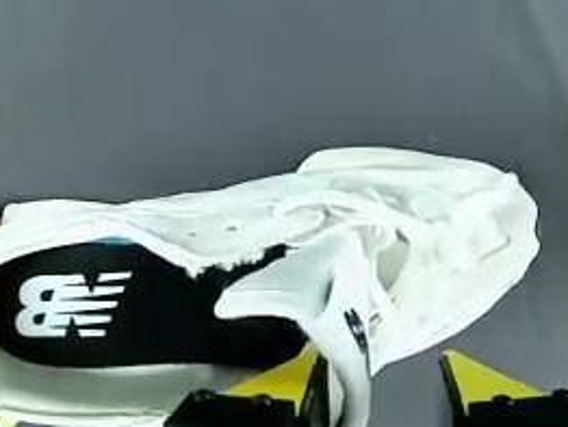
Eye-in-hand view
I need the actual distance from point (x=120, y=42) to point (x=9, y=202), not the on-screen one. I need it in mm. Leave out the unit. 103
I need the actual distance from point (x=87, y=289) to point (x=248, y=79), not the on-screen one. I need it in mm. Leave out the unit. 130
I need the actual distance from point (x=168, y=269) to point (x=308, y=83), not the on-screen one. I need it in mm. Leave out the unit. 120
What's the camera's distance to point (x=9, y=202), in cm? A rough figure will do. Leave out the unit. 21
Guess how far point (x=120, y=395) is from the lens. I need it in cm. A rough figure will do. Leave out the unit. 17
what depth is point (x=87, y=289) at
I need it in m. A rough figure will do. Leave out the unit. 0.19
